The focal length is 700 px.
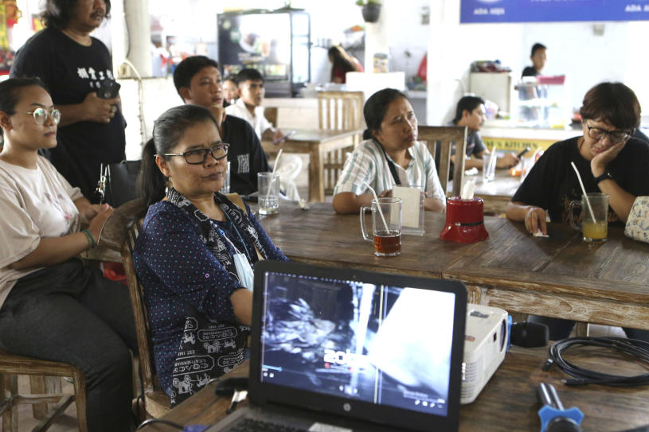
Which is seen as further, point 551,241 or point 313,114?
point 313,114

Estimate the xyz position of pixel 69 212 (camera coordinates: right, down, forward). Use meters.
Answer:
(-0.83, -0.01, 2.29)

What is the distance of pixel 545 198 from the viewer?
8.21 feet

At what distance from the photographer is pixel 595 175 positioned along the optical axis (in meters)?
2.36

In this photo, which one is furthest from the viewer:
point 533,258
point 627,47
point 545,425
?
point 627,47

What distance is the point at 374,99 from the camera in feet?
9.00

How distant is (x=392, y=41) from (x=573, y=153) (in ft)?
36.2

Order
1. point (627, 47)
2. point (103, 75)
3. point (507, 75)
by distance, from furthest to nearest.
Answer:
point (627, 47)
point (507, 75)
point (103, 75)

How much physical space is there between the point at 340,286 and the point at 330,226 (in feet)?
4.52

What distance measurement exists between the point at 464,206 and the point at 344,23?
11.6 metres

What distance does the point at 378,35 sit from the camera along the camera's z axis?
7.61 meters

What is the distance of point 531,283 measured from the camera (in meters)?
1.75

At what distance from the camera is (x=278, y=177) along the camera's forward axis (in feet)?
8.87

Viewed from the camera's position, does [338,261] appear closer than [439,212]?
Yes

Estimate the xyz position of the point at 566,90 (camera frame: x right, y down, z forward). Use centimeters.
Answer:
(198, -103, 572)

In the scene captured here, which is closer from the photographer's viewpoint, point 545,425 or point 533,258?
point 545,425

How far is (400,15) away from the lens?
12.9 meters

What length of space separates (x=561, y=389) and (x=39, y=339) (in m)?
1.42

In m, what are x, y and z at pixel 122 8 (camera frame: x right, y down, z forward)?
(-1.65, -1.70, 5.71)

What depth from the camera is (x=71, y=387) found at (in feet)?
9.43

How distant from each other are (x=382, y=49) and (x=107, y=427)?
247 inches

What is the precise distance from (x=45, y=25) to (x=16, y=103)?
0.84m

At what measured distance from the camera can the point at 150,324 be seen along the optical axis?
1.81m
